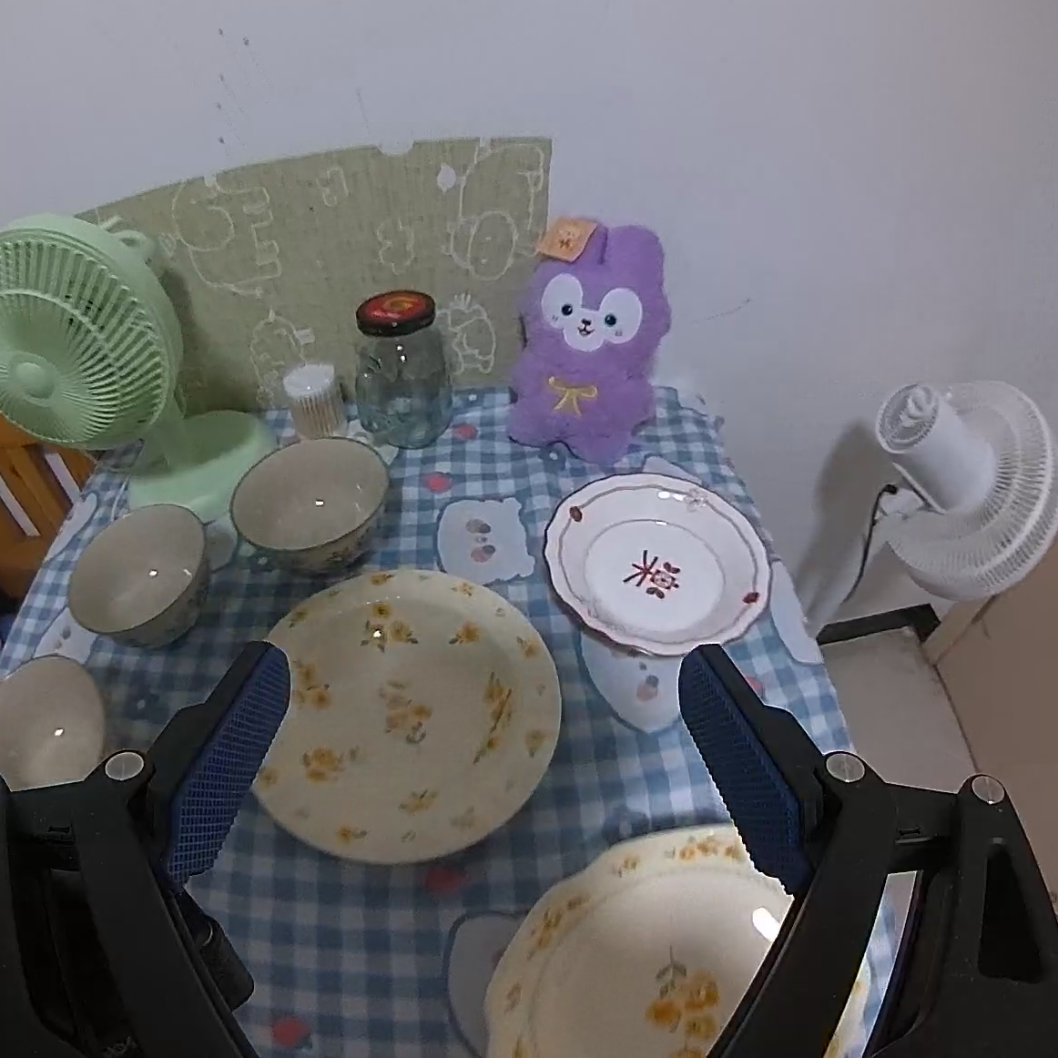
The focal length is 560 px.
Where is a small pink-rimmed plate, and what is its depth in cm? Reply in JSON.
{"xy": [656, 563], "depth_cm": 43.1}
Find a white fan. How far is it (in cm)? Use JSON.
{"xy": [954, 455], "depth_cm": 45.5}
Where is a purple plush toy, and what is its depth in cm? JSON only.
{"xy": [595, 316], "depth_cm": 46.2}
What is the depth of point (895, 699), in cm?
100.5
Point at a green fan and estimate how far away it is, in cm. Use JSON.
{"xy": [65, 324], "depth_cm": 28.3}
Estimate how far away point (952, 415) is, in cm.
44.8
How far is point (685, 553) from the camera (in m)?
0.435
